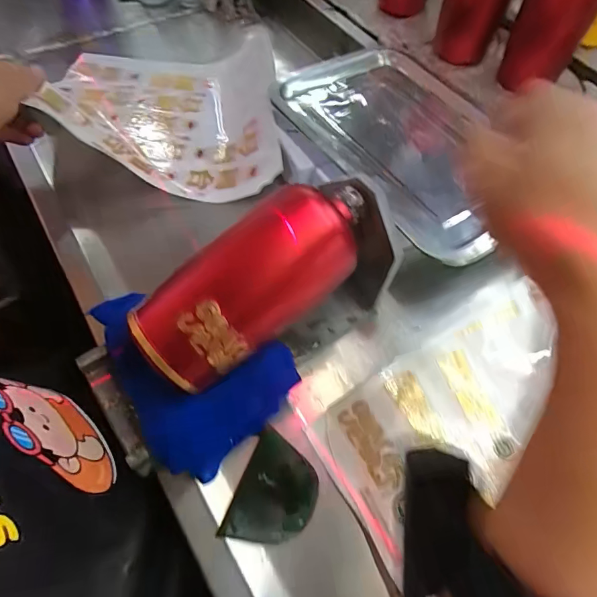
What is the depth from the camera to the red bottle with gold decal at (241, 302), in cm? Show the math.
Edge pixels: (147, 361), (355, 197)
Actual span across the line of sight: about 19.2 cm
Span in pixels = sqrt((355 - 147)^2 + (361 - 197)^2) = 265 px
Focal length: about 410 px
Depth = focal length * actual span / span in pixels = 410 * 19.2 / 265 = 29.7 cm
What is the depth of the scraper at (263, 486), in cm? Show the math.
Edge pixels: (270, 425), (222, 537)
Actual span across the line of sight: about 9.3 cm
Span in pixels = sqrt((270 - 222)^2 + (537 - 425)^2) = 122 px
Depth = focal length * actual span / span in pixels = 410 * 9.3 / 122 = 31.3 cm
